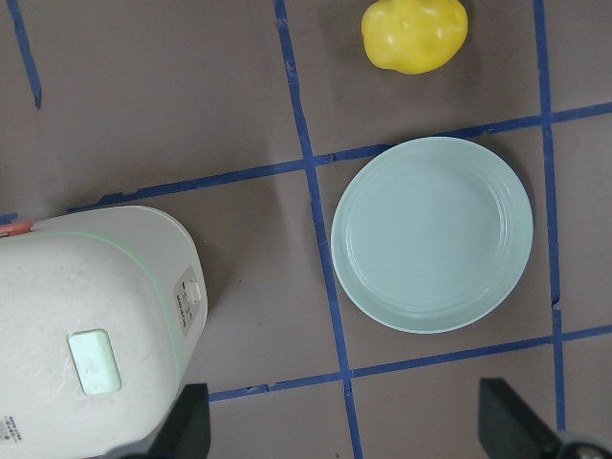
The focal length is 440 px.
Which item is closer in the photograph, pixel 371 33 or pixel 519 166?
pixel 371 33

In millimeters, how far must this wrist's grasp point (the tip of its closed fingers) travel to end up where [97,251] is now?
199

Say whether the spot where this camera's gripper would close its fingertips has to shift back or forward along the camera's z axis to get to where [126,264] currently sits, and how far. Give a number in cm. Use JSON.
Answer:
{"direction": "forward", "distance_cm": 13.4}

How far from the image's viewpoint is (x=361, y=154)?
17.53 inches

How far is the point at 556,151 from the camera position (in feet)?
1.466

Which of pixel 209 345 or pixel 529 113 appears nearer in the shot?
pixel 529 113

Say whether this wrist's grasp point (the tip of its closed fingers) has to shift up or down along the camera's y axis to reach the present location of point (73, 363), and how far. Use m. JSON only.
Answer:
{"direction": "down", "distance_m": 0.029}

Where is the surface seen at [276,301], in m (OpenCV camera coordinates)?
(-0.034, 0.078, 0.479)

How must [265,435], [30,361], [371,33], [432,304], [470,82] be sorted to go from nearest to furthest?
[30,361], [371,33], [470,82], [432,304], [265,435]

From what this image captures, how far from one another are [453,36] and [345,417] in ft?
1.351

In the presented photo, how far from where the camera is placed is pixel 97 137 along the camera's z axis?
1.437 ft

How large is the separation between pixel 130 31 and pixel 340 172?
0.240 meters

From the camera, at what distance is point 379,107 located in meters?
0.435

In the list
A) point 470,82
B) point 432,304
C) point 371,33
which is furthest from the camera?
point 432,304

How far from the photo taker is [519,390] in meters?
0.507

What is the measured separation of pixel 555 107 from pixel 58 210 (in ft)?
1.671

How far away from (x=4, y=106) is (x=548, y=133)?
0.536 m

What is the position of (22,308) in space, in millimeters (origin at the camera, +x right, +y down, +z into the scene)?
(-179, 49, 278)

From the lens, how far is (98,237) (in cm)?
29.8

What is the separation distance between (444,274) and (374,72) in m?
0.217

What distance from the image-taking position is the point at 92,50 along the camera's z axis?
42.0cm

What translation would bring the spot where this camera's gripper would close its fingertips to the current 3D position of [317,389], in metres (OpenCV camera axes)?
(-0.001, 0.124, 0.343)

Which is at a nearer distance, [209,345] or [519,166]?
[519,166]

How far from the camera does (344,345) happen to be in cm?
49.2

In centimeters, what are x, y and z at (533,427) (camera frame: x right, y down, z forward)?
(5.9, 5.2, 11.5)

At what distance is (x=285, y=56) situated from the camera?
0.423 meters

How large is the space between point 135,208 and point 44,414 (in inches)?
7.25
